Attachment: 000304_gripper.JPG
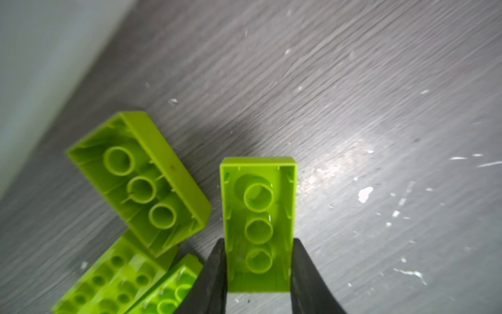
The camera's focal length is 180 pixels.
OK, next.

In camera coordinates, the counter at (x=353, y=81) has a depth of 4.0 inches.
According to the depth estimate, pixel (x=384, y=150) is 4.4 inches from the camera.
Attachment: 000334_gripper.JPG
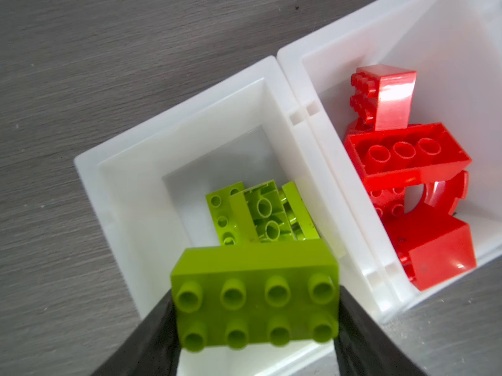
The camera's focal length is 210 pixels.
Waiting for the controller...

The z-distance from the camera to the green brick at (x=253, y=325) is 3.2 inches.
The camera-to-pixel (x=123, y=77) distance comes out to 7.6 inches.
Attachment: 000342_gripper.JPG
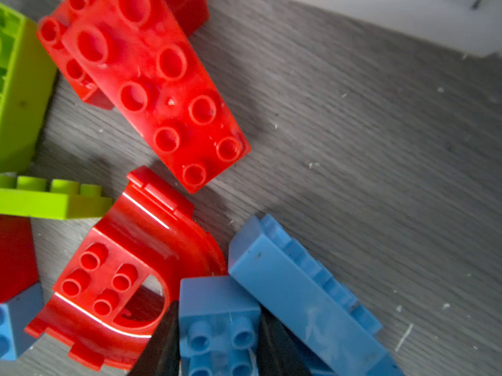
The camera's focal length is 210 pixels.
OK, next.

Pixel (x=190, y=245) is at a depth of 3.8 inches.
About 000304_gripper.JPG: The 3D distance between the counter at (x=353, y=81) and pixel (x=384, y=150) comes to 1.8 inches.
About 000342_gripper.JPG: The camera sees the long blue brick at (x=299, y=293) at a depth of 3.1 inches.
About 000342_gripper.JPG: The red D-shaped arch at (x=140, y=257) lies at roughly 3.5 inches from the camera.
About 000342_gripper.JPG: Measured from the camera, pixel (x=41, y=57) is 3.2 inches away.
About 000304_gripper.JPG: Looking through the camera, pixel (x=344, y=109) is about 4.1 inches away.
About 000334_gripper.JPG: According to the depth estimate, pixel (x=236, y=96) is 4.5 inches from the camera.
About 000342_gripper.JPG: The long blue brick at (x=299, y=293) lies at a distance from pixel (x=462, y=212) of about 3.5 inches.
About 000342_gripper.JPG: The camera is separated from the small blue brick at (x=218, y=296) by 3.2 inches.
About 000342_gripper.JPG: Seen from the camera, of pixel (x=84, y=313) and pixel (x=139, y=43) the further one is pixel (x=84, y=313).
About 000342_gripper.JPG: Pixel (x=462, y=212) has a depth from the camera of 4.4 inches.
